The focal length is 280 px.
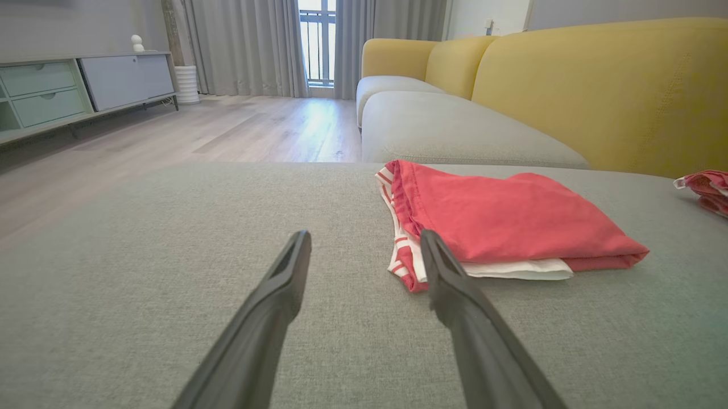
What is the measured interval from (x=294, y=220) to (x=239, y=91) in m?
3.903

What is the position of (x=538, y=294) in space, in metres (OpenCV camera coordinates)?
(0.138, 0.061, 0.215)

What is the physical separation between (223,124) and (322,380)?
2.434m

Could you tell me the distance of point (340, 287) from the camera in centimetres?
21.5

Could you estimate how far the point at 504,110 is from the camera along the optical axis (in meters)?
1.206

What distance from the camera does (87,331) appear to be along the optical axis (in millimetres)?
178

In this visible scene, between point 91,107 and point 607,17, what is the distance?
274.1 centimetres

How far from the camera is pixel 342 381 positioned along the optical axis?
0.162m

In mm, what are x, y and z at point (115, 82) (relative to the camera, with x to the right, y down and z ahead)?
(-1701, -921, 1816)

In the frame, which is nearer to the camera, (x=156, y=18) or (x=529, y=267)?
(x=529, y=267)

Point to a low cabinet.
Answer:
(56, 86)

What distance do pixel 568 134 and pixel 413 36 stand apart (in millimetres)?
3067

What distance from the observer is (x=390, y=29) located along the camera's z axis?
319.3cm

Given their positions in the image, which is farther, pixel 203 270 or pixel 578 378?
pixel 203 270

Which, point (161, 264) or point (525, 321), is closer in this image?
point (525, 321)

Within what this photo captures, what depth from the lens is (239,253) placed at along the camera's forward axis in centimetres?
24.3

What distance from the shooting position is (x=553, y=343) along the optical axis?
0.184 meters

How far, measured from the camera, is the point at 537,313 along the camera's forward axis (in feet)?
0.660
